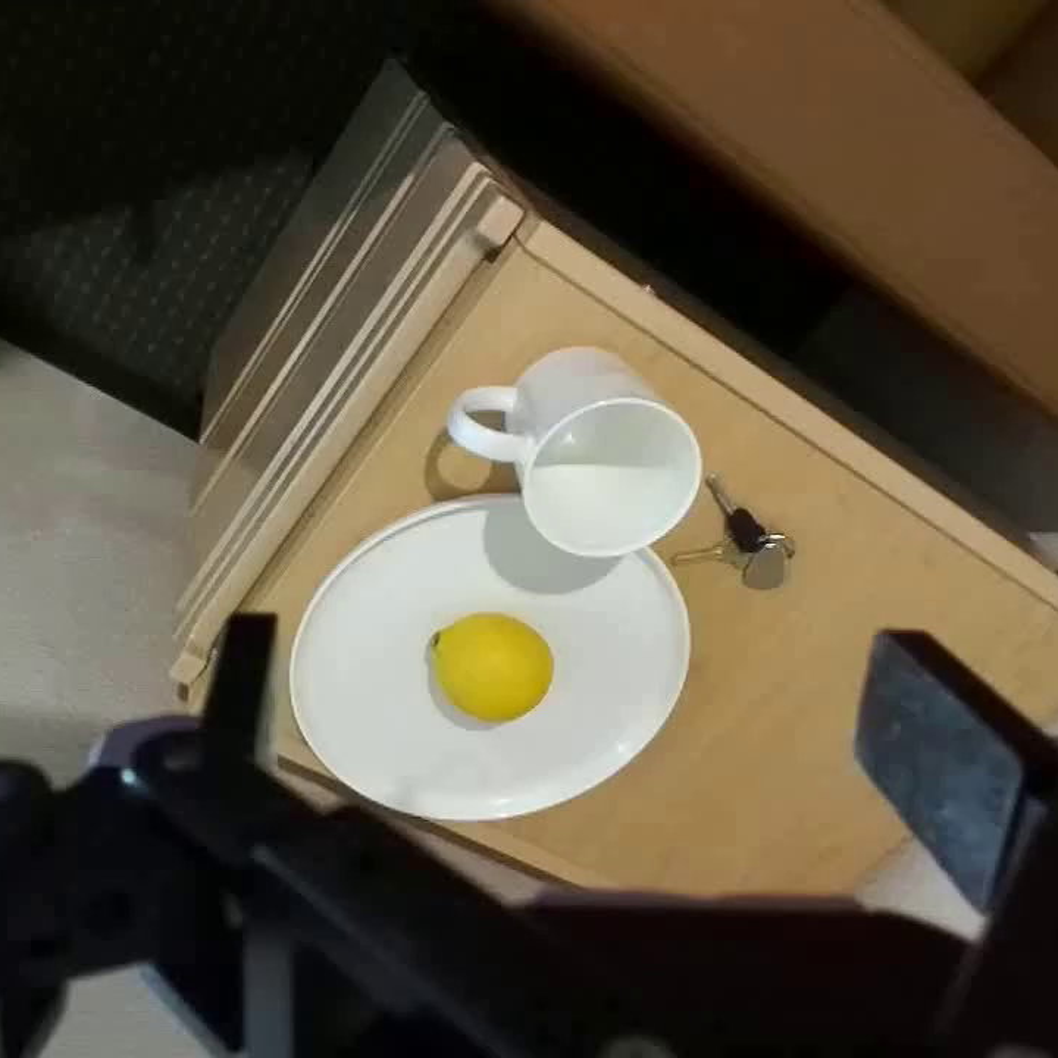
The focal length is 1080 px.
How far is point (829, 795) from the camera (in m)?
0.823
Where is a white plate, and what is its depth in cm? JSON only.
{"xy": [385, 729], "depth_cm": 74.6}
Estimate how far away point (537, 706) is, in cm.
68.4
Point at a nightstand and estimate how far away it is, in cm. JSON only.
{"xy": [804, 722], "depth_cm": 78.3}
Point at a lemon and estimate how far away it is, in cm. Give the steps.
Position in the image: (491, 666)
Edges: (431, 668), (553, 668)
Size in the image = 553 - 431 = 122 px
Real size ~ 7.6 cm
Distance from the camera = focal length * real size / size in the image = 1080 * 7.6 / 122 = 67.3 cm
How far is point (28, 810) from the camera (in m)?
0.104
